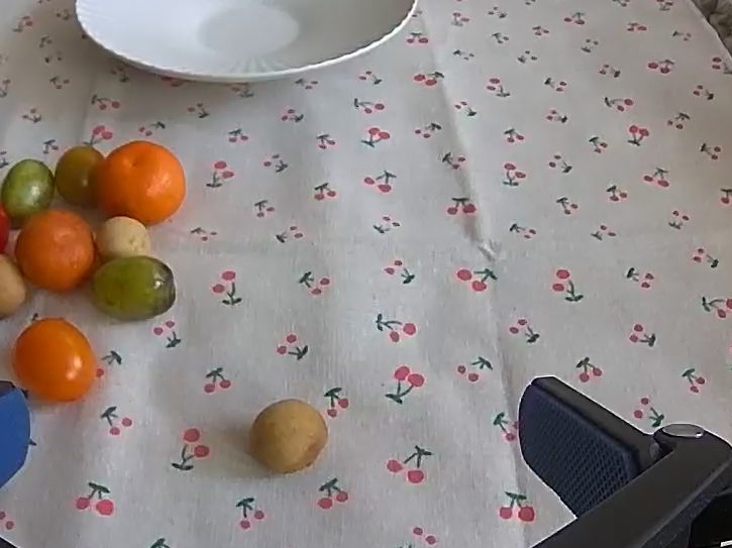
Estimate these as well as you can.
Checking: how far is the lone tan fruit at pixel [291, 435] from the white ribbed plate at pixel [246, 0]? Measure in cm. Looks like 33.2 cm.
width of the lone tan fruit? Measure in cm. Somewhere near 2.9 cm.
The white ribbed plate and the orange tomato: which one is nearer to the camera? I'd say the orange tomato.
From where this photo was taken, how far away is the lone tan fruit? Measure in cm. Roughly 25.9 cm.
